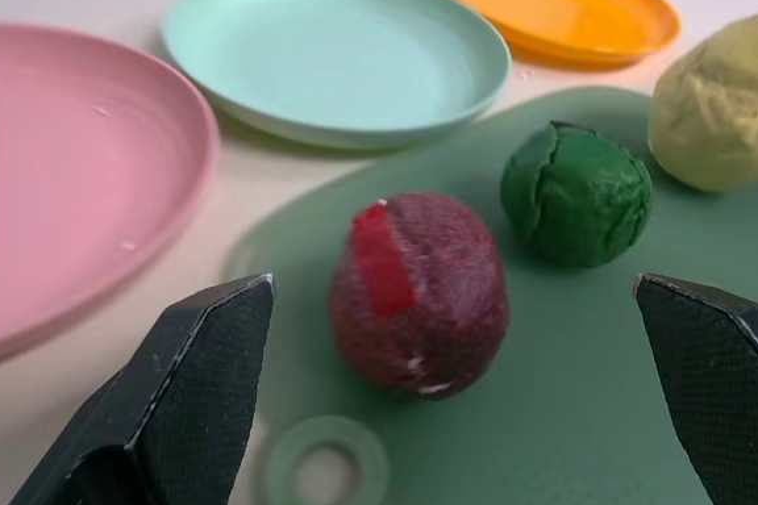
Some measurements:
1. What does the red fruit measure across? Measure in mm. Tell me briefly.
It measures about 52mm.
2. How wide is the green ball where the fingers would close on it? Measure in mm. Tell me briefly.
Around 58mm across.
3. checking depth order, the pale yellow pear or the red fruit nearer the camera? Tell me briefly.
The red fruit is closest.
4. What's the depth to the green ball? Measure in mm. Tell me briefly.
Looks like 189mm.
